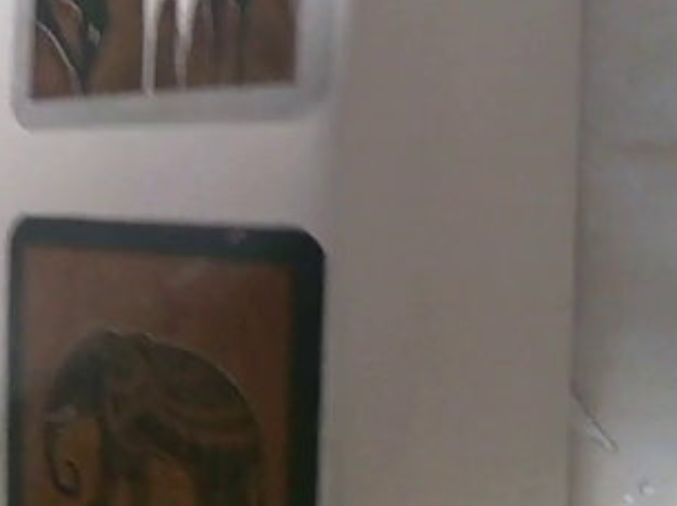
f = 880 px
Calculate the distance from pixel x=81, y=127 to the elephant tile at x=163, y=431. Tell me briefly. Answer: The straight-line distance between pixel x=81, y=127 and the elephant tile at x=163, y=431 is 0.031 m.
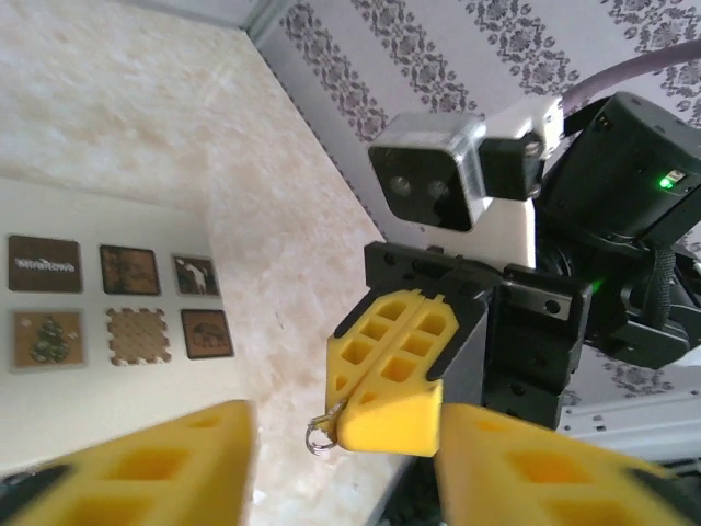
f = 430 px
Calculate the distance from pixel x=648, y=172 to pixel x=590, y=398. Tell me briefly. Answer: The straight-line distance between pixel x=648, y=172 and pixel x=590, y=398 is 0.650 m.
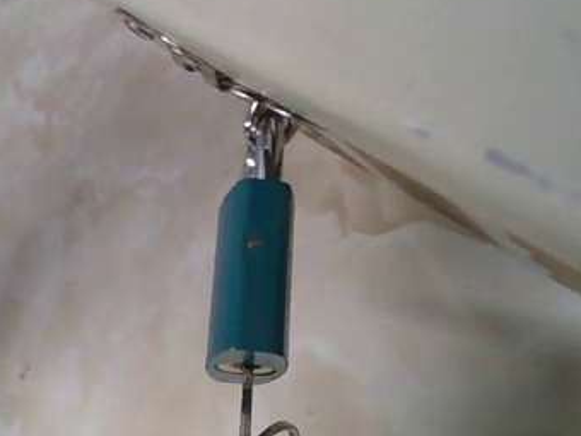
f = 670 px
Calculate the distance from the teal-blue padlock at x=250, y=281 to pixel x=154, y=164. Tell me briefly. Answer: The straight-line distance between the teal-blue padlock at x=250, y=281 and pixel x=154, y=164 is 0.143 m.
